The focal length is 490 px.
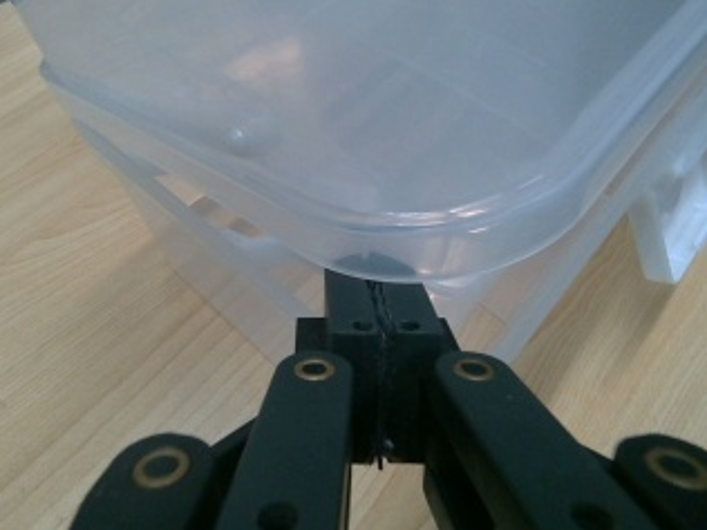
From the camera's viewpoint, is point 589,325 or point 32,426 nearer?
point 32,426

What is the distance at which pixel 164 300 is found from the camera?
24.6 cm

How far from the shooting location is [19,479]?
198 mm

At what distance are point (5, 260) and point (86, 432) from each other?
0.375ft

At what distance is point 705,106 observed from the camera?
0.633 ft

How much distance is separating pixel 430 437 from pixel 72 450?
0.195m

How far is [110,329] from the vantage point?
236 mm

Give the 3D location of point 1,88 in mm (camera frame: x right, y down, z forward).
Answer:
(-249, -125, 323)

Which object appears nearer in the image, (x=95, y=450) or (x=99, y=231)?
(x=95, y=450)

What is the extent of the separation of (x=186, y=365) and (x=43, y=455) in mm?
71

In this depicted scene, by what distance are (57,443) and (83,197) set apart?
0.469ft

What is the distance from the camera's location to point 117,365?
0.227m

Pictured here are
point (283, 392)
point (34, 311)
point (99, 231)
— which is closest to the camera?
point (283, 392)

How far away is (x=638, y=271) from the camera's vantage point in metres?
0.270

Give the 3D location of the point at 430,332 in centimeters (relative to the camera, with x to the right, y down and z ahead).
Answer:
(1.3, 1.1, 8.2)

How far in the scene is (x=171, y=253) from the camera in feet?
0.827

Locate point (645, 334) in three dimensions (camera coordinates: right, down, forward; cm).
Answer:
(14.4, 3.4, 25.1)

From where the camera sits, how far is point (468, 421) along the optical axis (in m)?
0.063

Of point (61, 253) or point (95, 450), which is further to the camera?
point (61, 253)

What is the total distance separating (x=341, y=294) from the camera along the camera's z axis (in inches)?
3.71

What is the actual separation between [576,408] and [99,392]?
0.726ft

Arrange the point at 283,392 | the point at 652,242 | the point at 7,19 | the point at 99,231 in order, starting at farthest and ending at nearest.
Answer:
the point at 7,19 > the point at 99,231 > the point at 652,242 > the point at 283,392

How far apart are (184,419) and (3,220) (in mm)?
167
